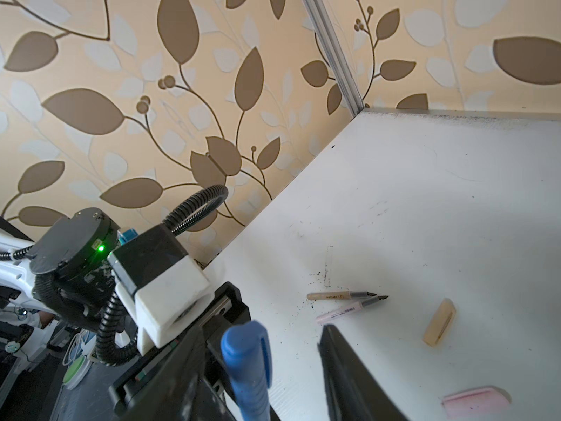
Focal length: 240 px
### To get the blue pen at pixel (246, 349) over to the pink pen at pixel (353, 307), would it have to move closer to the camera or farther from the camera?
farther

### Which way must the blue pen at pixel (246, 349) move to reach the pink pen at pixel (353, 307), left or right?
right

